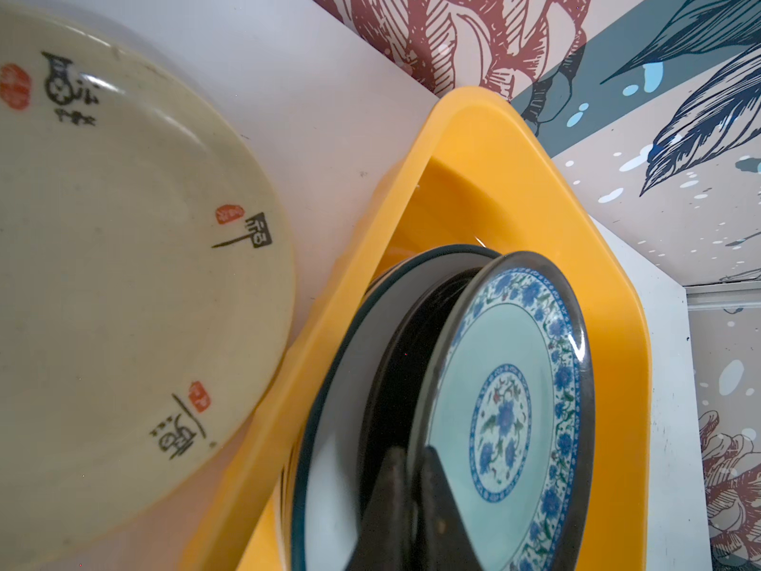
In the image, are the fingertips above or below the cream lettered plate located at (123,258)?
Below
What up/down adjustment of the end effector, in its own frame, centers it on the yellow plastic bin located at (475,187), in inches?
Up by 1.8 in
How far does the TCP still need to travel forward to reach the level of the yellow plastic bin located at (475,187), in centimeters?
~13.5 cm
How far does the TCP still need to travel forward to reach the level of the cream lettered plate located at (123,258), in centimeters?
~4.7 cm
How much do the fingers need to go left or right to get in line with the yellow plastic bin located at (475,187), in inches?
Right by 1.7 in
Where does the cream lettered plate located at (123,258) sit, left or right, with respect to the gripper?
Left
